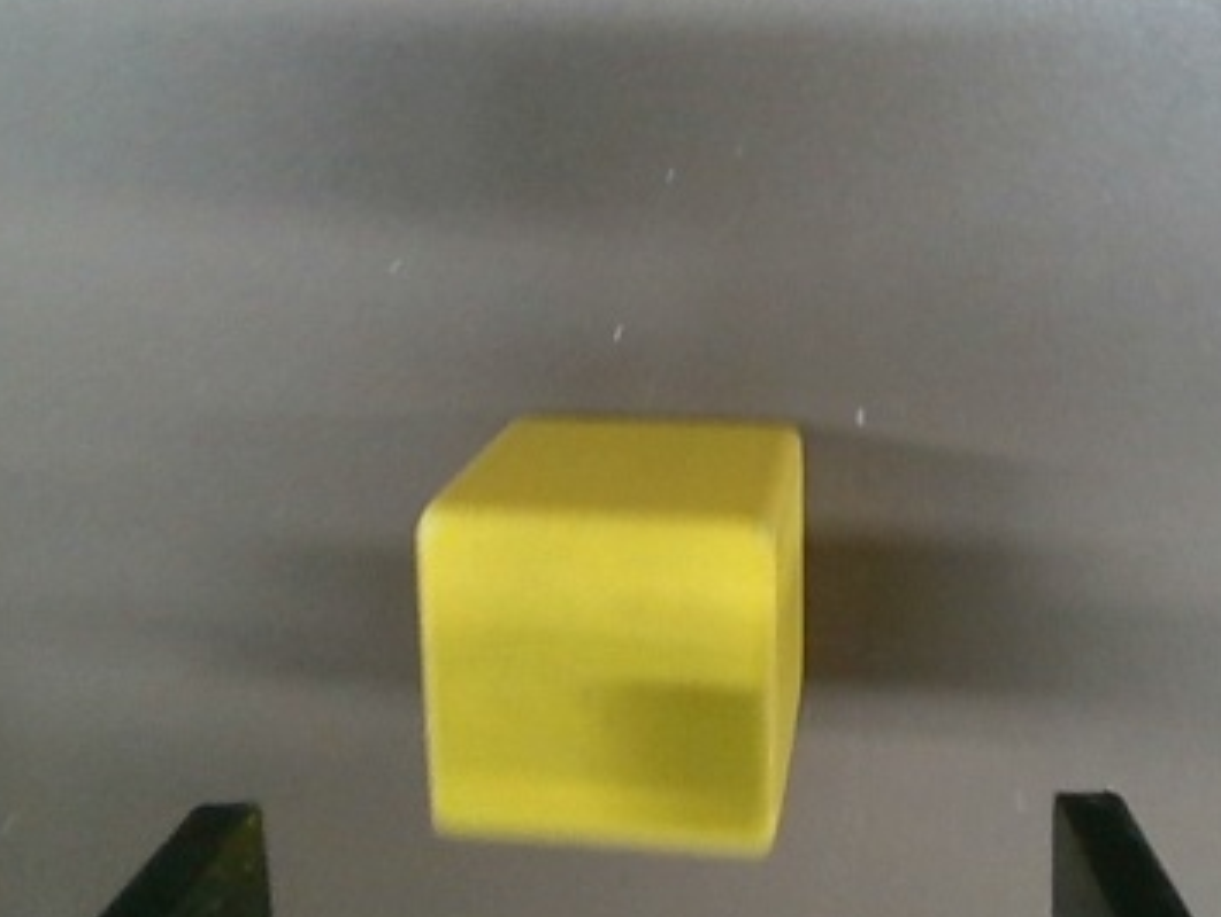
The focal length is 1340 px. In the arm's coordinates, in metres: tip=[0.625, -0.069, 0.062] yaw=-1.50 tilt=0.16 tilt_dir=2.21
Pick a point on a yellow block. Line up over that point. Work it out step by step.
Yellow block: pixel (608, 560)
Where the gripper would land: (691, 737)
Error right in the picture ≈ -0.011 m
Error up in the picture ≈ 0.026 m
Picture right, in the arm's axes = (cos(yaw), sin(yaw)) = (cos(-1.50), sin(-1.50)) = (0.071, -0.997)
Picture up, in the arm's axes = (-sin(yaw), cos(yaw)) = (0.997, 0.071)
Move = error right × picture right + error up × picture up = -0.011 × (0.071, -0.997) + 0.026 × (0.997, 0.071) = (0.025, 0.013) m
Goal = tip + move = (0.625, -0.069) + (0.025, 0.013) = (0.650, -0.056) m
Length of the move = √(0.025² + 0.013²) = 0.028 m
Lined up before the move (within 0.02 m)? 0.028 ≥ 0.02, so no
